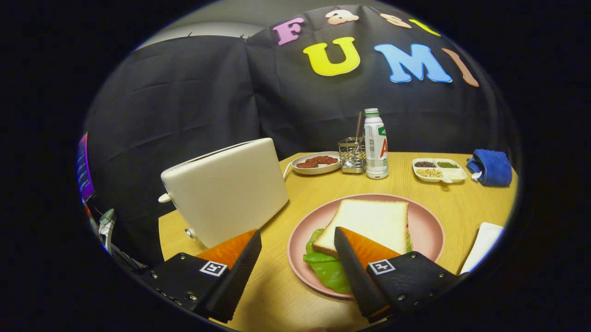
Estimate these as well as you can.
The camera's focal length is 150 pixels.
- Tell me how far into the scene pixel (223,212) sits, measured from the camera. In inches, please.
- 7.6 in from the camera.
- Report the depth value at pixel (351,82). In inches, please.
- About 22.2 in from the camera.
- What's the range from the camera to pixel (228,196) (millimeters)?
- 201 mm.
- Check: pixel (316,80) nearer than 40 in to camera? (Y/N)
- Y
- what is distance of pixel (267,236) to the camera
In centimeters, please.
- It's about 23.4 cm away.
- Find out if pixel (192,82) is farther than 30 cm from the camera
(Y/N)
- Y
